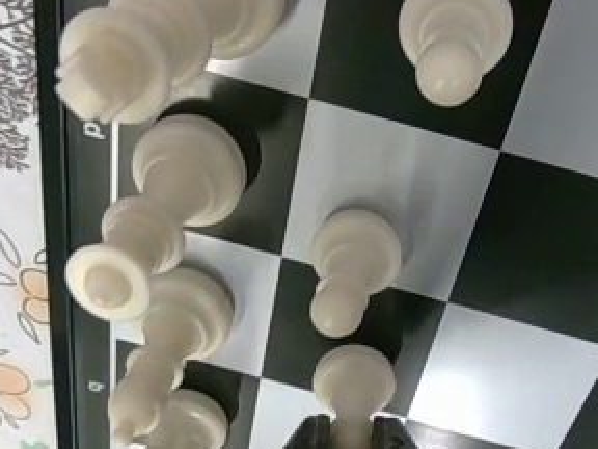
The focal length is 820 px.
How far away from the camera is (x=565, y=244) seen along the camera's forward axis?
0.136m

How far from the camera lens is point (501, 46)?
117 millimetres

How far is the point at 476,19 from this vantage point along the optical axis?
112mm

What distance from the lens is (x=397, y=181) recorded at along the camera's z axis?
13.8 centimetres

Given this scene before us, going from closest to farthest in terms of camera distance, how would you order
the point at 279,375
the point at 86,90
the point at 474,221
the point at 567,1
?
the point at 86,90
the point at 567,1
the point at 474,221
the point at 279,375

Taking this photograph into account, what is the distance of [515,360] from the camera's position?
5.93 inches

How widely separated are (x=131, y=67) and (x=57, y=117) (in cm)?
6.0

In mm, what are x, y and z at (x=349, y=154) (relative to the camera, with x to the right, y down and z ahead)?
(9, -11, 137)

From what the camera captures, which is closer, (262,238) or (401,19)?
(401,19)

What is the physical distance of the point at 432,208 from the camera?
0.454 feet

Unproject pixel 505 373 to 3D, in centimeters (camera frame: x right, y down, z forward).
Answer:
(4.0, 2.9, 15.3)

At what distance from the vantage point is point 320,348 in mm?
160

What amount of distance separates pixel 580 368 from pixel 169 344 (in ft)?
0.251

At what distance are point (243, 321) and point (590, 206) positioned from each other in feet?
0.228

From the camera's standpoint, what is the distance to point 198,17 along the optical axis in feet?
0.338

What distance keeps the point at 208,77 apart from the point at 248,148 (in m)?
0.013

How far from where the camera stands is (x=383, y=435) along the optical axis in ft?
0.444

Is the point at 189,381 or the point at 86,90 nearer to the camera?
the point at 86,90

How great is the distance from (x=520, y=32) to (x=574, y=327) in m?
0.055

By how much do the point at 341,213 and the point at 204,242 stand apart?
28mm

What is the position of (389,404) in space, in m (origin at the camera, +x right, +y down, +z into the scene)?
(0.019, 0.037, 0.164)

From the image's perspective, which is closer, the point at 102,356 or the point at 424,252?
the point at 424,252

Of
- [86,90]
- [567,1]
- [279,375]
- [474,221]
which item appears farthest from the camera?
[279,375]
